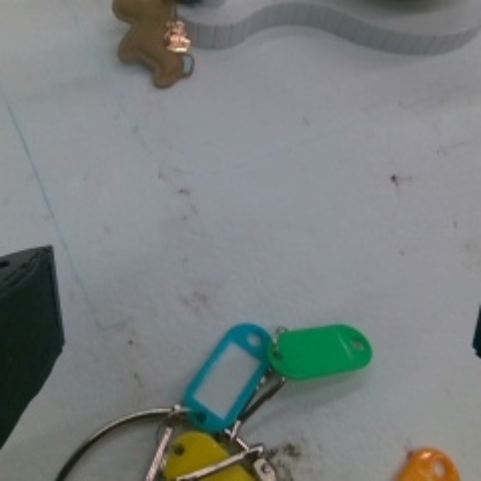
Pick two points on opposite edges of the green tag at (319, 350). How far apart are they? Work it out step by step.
True size ≈ 2.0 cm
Opposite edges: (316, 327), (323, 374)
Size in the image = √((323 - 316)² + (374 - 327)²) = 48 px
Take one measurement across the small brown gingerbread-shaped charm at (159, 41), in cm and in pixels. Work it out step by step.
True size ≈ 3.7 cm
Opposite edges: (119, 46), (185, 38)
Size in the image = √((185 - 119)² + (46 - 38)²) = 66 px
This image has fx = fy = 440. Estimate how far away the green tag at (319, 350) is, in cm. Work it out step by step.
Distance from the camera = focal length · true size / size in the image = 440 · 2.0 / 48 = 18.3 cm
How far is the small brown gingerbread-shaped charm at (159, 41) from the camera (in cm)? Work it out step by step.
Distance from the camera = focal length · true size / size in the image = 440 · 3.7 / 66 = 24.7 cm
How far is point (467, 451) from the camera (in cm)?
17.8
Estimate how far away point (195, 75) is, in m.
0.248
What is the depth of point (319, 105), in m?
0.251
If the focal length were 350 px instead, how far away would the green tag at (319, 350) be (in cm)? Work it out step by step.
Distance from the camera = focal length · true size / size in the image = 350 · 2.0 / 48 = 14.6 cm
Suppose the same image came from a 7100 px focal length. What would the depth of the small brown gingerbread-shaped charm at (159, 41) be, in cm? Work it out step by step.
Distance from the camera = focal length · true size / size in the image = 7100 · 3.7 / 66 = 398.0 cm
